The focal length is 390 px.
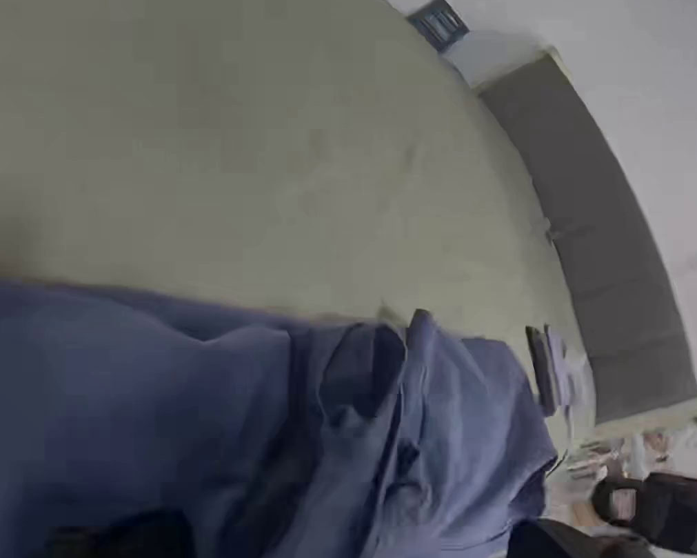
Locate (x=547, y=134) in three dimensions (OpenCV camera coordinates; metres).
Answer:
(0.588, -0.459, 1.052)

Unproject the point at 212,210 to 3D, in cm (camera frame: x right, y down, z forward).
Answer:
(-6.0, -3.2, 16.7)

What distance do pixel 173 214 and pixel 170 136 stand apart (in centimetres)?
4.2

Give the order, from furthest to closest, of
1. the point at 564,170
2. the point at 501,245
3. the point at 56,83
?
the point at 564,170 > the point at 501,245 > the point at 56,83

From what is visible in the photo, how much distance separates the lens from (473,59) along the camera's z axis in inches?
47.30

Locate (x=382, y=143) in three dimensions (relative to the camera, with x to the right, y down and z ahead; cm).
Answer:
(2.9, -11.9, 33.1)

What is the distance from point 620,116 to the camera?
1426mm

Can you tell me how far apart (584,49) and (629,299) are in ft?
3.20

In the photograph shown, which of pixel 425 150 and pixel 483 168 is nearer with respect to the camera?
pixel 425 150

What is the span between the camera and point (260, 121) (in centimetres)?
21.5

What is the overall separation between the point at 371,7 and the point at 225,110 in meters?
0.49

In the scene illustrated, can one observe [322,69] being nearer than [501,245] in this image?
Yes

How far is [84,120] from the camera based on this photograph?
130mm

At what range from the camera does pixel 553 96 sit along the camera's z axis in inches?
41.97

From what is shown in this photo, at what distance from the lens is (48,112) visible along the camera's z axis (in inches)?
4.68

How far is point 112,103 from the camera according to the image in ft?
0.47

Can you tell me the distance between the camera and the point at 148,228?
0.14 metres

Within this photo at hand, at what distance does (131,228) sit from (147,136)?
4.8 centimetres

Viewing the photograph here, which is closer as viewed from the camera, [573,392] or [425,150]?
[425,150]

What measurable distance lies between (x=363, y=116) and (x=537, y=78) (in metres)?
1.13

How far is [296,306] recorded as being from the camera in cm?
18.7

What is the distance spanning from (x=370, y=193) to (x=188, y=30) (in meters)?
0.17

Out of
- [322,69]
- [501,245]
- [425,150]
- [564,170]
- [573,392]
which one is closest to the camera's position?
[322,69]
